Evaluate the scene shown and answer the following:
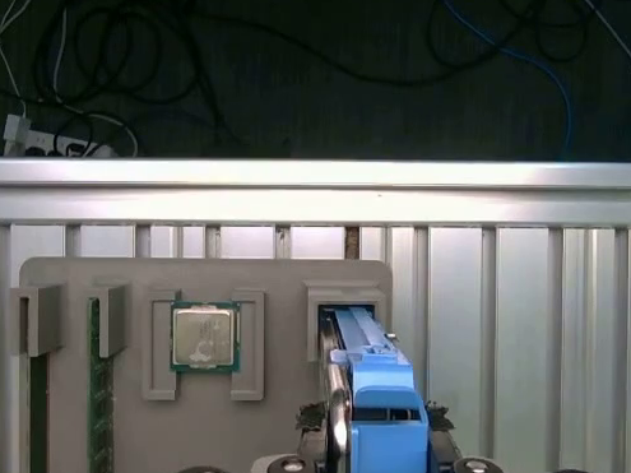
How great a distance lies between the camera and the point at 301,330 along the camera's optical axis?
0.28 metres

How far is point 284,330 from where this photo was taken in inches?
11.05

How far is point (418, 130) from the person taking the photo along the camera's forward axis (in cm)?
109.4

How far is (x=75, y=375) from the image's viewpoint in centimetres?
28.1

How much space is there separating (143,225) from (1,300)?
0.09m

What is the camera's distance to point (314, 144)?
3.588ft

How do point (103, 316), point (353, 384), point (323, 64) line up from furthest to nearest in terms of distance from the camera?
point (323, 64) → point (103, 316) → point (353, 384)

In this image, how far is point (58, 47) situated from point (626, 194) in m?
1.17

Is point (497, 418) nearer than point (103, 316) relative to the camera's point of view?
No

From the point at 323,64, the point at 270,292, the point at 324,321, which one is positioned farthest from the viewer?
the point at 323,64

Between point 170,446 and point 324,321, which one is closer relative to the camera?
point 324,321

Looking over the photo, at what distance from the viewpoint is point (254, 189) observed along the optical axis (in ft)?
0.95

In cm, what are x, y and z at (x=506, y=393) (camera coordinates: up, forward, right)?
(-9.1, 29.0, 11.2)

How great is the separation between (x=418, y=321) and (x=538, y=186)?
0.10 metres

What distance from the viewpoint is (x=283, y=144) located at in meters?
1.09

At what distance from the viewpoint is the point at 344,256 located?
0.949 feet

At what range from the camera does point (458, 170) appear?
11.31 inches

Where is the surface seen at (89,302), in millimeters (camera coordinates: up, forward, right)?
(-33, 254, -112)

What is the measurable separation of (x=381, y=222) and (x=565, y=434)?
0.17 meters

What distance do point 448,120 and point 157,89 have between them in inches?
25.04

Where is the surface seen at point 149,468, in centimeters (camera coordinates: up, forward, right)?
(-12.9, 28.3, -9.2)

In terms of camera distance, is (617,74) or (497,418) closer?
(497,418)

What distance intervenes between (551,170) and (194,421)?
0.814 feet
